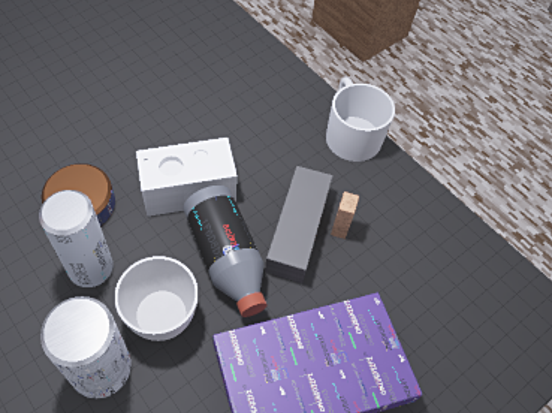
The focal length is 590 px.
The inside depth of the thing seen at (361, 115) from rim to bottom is 6.2cm.
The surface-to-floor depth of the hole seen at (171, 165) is 1.0cm.
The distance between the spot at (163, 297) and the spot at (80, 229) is 14.6cm.
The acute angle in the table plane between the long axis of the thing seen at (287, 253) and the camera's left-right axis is 74°.
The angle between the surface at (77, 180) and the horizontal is 0°.
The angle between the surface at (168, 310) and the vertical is 90°.
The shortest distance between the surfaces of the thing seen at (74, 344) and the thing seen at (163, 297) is 1.0cm.
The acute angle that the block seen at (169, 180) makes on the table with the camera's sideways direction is 13°.
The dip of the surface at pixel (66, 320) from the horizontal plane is 0°.
